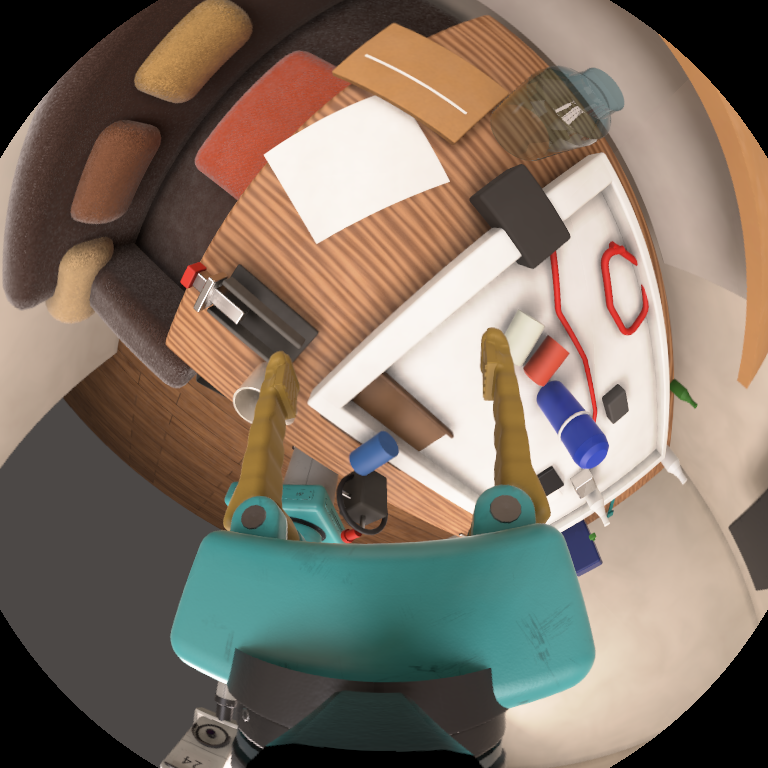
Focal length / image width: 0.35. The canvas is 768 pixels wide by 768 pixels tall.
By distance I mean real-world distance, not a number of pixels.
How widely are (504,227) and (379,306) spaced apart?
22.4 centimetres

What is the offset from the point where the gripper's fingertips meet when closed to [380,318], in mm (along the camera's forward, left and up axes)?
(248, 7, 89)

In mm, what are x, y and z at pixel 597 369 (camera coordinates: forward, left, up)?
(449, -459, 31)

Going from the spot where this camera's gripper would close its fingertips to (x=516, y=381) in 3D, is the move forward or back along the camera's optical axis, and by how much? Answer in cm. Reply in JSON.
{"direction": "back", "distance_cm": 5.9}

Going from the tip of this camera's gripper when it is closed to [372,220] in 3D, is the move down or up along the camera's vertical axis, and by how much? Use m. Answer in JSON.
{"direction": "up", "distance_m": 0.221}

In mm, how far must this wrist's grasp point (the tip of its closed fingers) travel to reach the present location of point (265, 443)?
97

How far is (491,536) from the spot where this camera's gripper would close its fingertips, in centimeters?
13.7

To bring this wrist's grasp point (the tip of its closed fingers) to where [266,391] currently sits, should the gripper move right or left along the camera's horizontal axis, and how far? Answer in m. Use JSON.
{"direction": "left", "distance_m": 0.067}

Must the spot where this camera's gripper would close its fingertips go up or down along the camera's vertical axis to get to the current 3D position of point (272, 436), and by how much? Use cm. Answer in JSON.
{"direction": "down", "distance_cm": 4.1}

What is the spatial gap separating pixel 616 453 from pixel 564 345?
52.7 centimetres

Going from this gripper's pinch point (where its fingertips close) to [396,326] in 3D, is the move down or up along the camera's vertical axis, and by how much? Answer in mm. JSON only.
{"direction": "up", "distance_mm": 64}

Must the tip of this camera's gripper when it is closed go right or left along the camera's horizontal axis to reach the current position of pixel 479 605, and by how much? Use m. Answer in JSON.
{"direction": "right", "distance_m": 0.017}

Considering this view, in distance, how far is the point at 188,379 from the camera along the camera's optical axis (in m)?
0.677

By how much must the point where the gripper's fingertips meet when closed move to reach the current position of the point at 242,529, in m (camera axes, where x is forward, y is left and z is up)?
(-0.109, 0.045, -0.062)

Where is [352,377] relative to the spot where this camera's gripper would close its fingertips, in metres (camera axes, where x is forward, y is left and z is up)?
(0.241, 0.050, -0.006)

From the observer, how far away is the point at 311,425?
0.548m

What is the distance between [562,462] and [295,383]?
73.3cm

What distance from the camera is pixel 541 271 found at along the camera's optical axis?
355 mm

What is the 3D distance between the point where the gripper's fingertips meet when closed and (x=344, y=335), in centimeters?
28.0

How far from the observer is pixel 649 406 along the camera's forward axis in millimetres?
508
